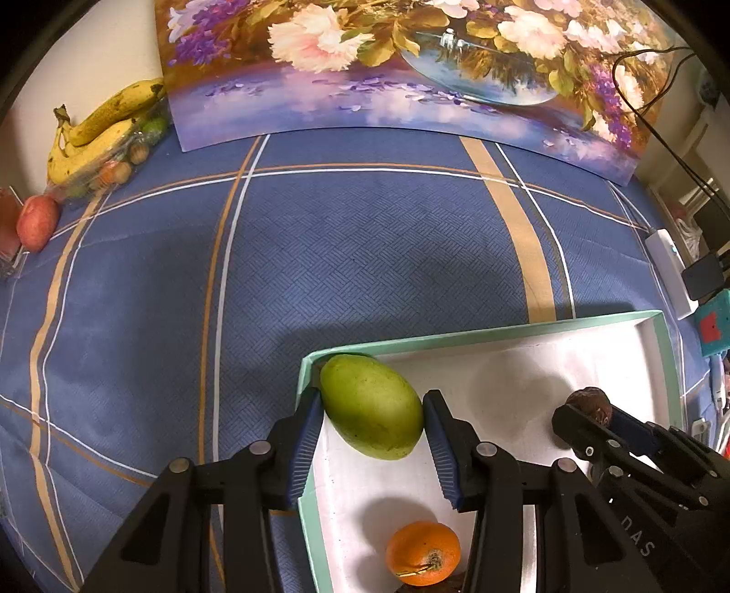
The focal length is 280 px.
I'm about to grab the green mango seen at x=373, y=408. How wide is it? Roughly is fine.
5 cm
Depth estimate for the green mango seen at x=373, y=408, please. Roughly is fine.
10 cm
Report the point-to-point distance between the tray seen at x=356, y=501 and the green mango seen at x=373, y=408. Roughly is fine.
6 cm
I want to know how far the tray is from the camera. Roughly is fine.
12 cm
